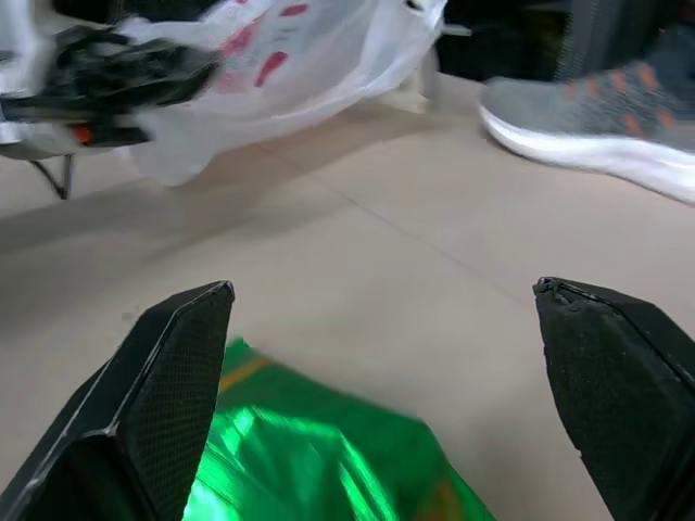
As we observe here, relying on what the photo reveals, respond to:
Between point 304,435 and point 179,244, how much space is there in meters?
0.226

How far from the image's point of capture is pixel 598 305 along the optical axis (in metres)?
0.077

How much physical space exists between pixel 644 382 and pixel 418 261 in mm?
234

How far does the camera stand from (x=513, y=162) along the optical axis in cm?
42.4

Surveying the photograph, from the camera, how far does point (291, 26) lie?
1.269 feet

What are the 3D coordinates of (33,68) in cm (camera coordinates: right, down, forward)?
(-16.3, -10.2, 22.4)

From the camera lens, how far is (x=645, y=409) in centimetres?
6.3

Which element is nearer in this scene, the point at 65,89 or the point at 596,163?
the point at 65,89

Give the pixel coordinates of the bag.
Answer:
[292,65]

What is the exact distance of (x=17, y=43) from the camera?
0.226m

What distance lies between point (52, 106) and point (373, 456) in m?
0.231

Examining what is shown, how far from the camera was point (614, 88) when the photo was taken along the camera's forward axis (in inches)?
14.54

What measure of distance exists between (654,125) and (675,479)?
37.9 centimetres

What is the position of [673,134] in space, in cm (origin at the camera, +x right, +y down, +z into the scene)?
(26.4, -10.1, 33.6)

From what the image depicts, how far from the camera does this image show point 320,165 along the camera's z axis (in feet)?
1.428

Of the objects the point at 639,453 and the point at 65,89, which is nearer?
the point at 639,453

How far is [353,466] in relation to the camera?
132mm
